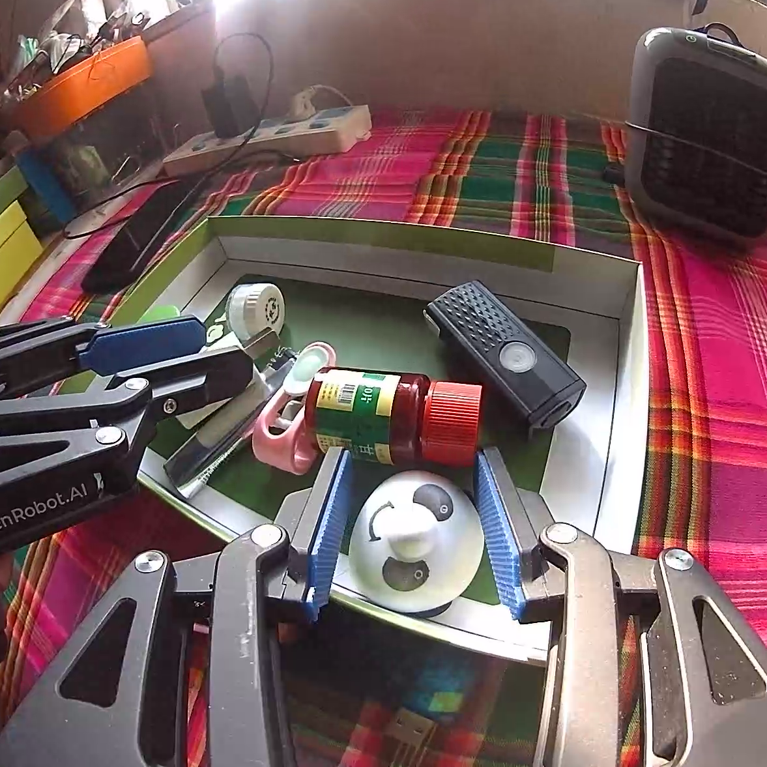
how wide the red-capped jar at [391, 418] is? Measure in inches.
About 1.1 inches
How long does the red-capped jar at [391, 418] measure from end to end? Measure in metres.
About 0.056 metres
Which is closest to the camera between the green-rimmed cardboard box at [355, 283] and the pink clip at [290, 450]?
The pink clip
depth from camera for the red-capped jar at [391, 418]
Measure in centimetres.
About 12.1 centimetres
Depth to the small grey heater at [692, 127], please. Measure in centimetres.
About 16.0 centimetres
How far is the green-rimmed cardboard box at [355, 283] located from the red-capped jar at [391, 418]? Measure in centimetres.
About 10.7 centimetres
